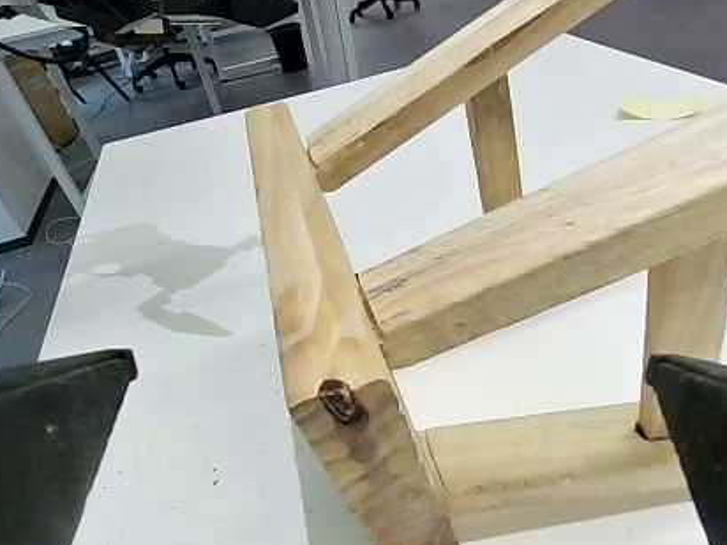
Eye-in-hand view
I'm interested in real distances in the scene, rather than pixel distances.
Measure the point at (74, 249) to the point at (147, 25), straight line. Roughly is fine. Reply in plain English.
The distance is about 276 mm.
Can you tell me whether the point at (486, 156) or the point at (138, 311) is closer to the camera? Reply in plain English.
Going with the point at (486, 156).
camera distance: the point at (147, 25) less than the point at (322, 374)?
no
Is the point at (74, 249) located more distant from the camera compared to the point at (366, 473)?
yes
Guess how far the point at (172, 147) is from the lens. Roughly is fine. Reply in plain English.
About 732 mm.
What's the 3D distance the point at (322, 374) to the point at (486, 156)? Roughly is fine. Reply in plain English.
Straight line: 219 mm.
